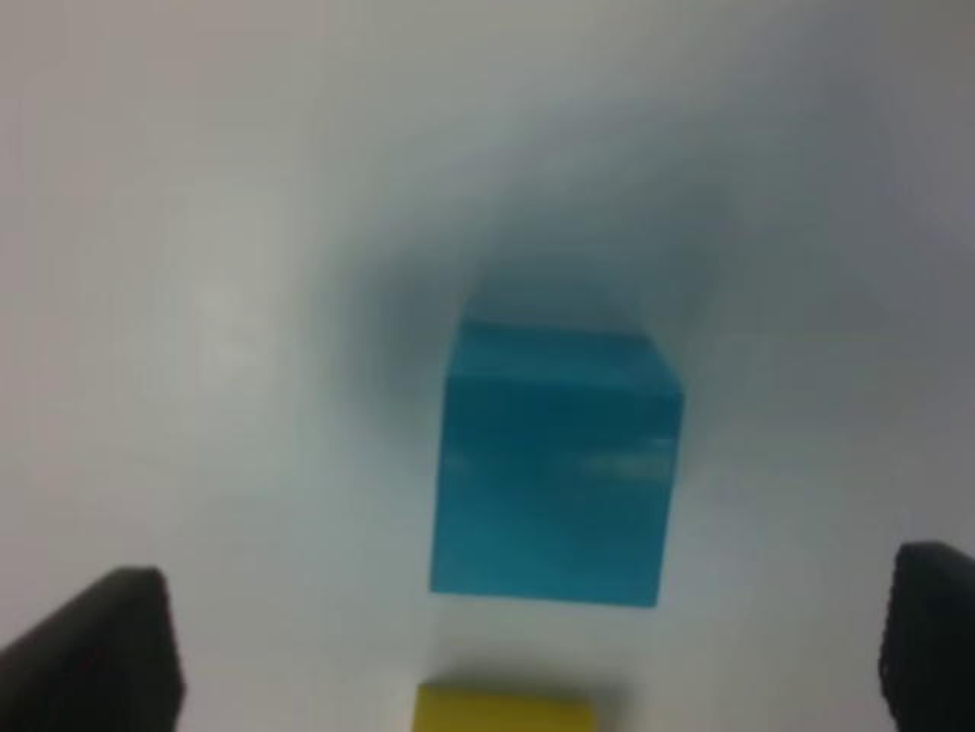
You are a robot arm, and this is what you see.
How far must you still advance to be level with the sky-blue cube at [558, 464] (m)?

Looks like 0.037 metres.

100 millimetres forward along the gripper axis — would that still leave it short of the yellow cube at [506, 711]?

no

